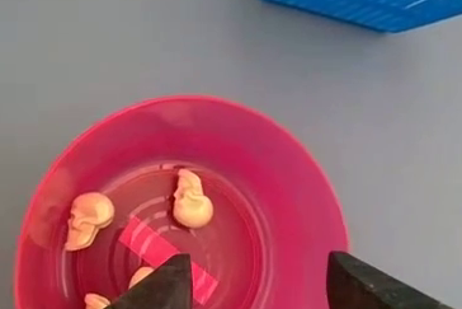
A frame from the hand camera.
Operator: How far do I shift left or right to line up with the round pink bowl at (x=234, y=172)? I need it in mm.
Robot: 5 left
Operator: Vertically, in the gripper's view, how far is the round pink bowl from the jaws' center line? I need it in mm.
Robot: 7 up
Operator: How much more must the gripper move forward for its fingers to be level with the round pink bowl? I need it in mm. Digits only.
Robot: 80
